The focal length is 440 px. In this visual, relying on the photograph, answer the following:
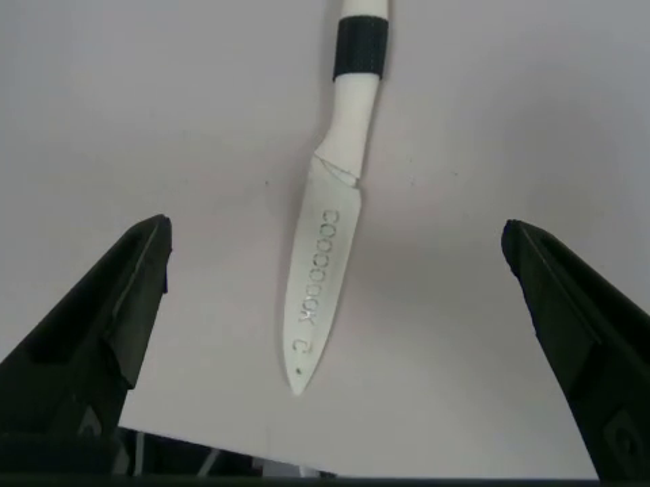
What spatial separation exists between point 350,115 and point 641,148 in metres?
0.13

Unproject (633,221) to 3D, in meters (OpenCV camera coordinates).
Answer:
(0.139, -0.010, 0.204)

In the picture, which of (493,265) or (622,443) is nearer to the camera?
(622,443)

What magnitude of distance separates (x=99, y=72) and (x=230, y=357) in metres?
0.14

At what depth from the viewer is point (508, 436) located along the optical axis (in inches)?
8.02

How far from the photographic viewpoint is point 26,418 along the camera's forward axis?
0.06 metres

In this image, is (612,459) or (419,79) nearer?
(612,459)

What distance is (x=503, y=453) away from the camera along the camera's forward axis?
0.20 meters

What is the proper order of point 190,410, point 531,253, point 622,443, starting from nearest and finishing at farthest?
point 622,443 → point 531,253 → point 190,410

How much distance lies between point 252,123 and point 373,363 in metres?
0.12

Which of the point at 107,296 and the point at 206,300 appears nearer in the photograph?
the point at 107,296

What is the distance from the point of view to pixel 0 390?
6.7 centimetres

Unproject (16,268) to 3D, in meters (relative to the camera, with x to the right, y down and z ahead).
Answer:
(-0.141, 0.011, 0.195)

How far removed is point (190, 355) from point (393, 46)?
16.7 cm

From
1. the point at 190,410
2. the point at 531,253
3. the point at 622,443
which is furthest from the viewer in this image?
the point at 190,410

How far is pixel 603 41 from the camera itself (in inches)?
7.99

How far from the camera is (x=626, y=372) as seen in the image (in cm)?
8.0

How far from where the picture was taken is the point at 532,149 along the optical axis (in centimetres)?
20.2

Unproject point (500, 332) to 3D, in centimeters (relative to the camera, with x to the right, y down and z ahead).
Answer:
(7.9, 4.0, 20.3)

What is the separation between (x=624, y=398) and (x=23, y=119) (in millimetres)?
238

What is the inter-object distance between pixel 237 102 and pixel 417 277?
4.47 inches

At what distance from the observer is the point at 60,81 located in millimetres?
195

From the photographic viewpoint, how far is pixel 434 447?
20.3cm
